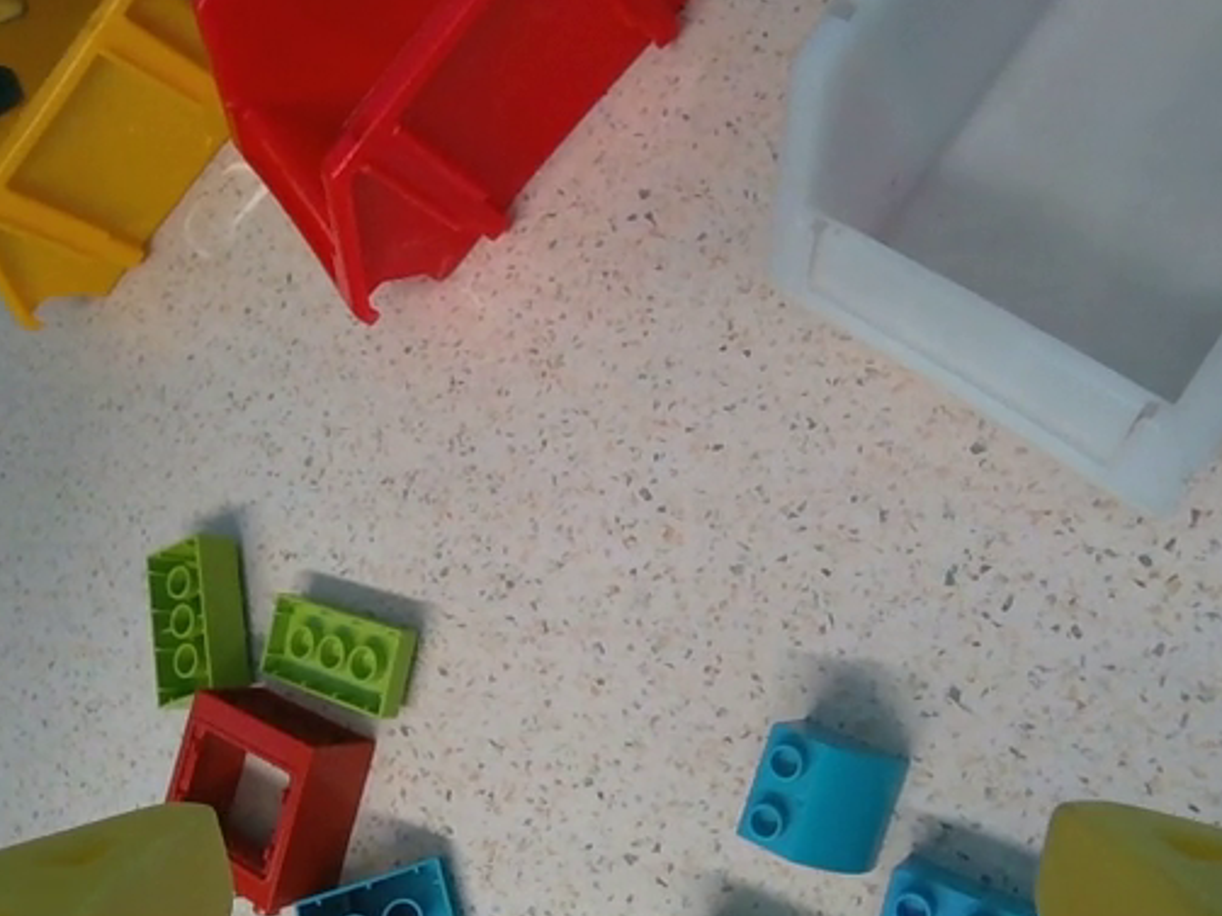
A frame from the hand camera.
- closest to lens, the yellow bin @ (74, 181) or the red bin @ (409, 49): the red bin
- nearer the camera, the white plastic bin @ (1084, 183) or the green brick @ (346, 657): the white plastic bin
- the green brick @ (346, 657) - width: 31 millimeters
